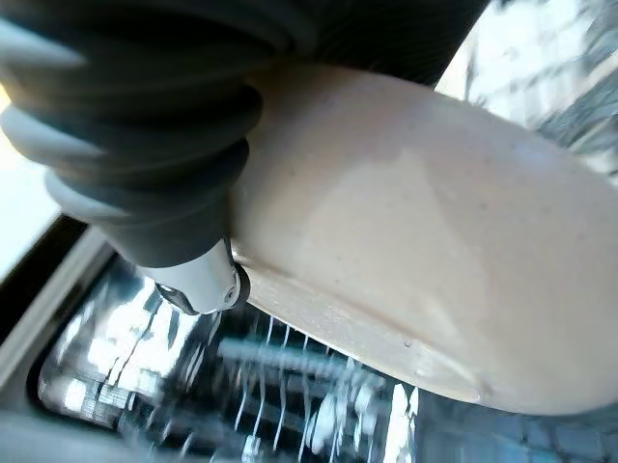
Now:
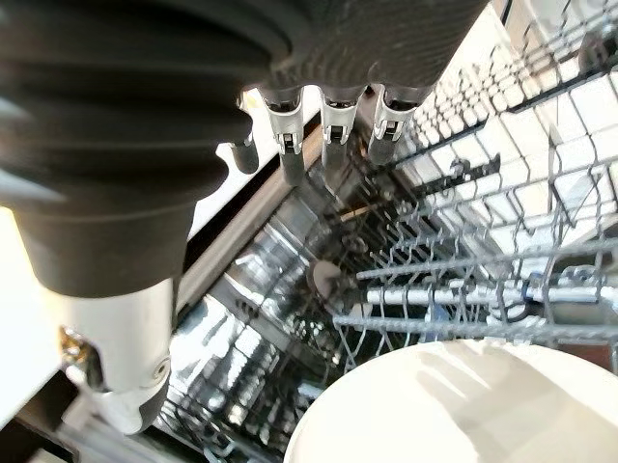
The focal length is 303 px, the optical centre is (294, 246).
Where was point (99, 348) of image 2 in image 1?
on the gripper
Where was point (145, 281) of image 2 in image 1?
on the gripper
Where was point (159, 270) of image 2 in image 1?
on the gripper
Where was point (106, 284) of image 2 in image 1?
on the gripper
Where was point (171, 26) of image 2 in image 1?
on the gripper
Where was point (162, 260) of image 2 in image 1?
on the gripper
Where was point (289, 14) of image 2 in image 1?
on the gripper
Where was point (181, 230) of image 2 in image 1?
on the gripper
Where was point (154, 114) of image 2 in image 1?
on the gripper
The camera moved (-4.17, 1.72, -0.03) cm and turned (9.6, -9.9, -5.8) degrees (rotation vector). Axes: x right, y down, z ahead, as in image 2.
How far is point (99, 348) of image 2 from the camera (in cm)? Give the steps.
Same point in image 1: it moves with the camera, so can't triangulate
Depth by eye ≈ 7.5 cm
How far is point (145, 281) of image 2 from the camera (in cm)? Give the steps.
Same point in image 1: it moves with the camera, so can't triangulate
Depth by eye ≈ 6.7 cm
